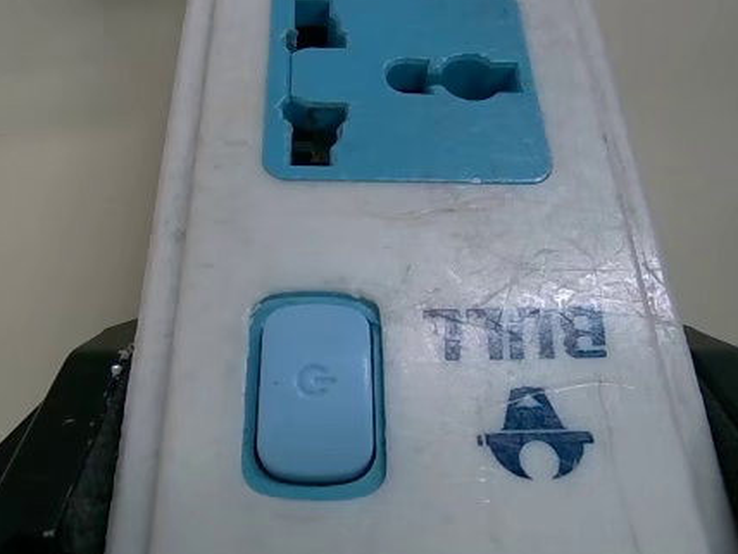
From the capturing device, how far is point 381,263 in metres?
0.07

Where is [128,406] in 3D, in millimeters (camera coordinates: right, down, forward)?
(-23, 13, 64)

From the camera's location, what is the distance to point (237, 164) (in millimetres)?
75

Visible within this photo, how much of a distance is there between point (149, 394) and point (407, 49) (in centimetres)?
5.2

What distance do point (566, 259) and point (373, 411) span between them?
0.03 m

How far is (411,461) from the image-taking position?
0.06 m

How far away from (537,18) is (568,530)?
6.3cm

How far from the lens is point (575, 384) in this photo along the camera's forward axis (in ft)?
0.22

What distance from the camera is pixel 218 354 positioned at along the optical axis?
2.60 inches

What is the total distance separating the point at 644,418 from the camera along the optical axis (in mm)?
66

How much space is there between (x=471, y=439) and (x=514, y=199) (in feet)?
0.09

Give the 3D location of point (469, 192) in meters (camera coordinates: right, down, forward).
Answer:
(0.011, -0.009, 0.076)

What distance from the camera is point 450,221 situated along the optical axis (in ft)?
0.24

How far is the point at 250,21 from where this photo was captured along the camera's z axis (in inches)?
3.39

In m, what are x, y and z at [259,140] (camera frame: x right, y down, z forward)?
(-0.013, -0.016, 0.077)

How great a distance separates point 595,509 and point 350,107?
0.166 feet

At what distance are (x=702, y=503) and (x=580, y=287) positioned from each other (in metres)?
0.02

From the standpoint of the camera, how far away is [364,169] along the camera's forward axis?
0.252 feet
